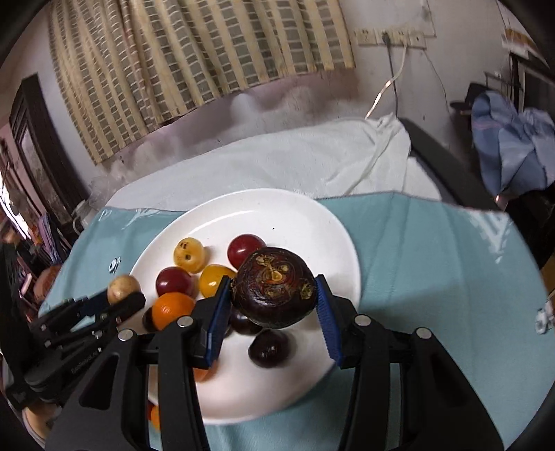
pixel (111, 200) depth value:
22.2 inches
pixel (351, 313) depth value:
3.2 inches
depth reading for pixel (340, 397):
4.1 inches
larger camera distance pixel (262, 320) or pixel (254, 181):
pixel (254, 181)
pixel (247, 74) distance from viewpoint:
25.4 inches
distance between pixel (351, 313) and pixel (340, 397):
3.2 inches
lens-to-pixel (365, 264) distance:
6.5 inches
